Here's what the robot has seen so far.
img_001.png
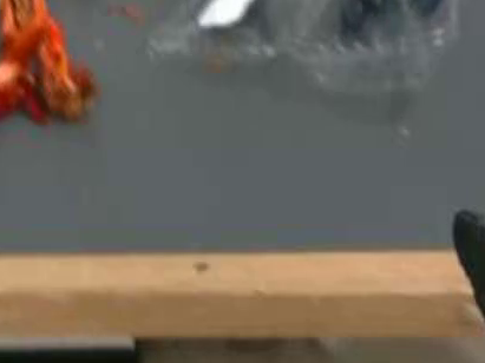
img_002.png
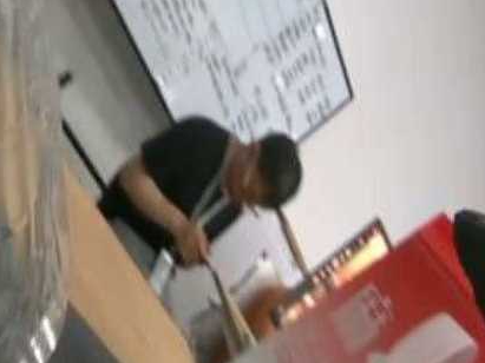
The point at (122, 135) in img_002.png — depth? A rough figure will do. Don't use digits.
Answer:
Three thousand thirty-one millimetres.
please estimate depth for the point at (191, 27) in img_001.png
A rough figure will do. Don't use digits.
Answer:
Four hundred fifty-three millimetres.
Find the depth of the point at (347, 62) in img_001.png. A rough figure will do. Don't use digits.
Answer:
Four hundred twenty-eight millimetres.
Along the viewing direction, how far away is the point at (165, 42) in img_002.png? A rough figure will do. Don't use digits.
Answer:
Two thousand seven hundred thirty-five millimetres.
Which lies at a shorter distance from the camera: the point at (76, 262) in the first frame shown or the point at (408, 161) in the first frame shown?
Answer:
The point at (76, 262) in the first frame shown.
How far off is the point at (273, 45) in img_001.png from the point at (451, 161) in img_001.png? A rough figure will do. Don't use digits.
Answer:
One hundred forty-six millimetres.
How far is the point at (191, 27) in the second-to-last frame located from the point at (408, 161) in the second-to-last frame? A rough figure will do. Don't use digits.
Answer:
One hundred ninety-one millimetres.
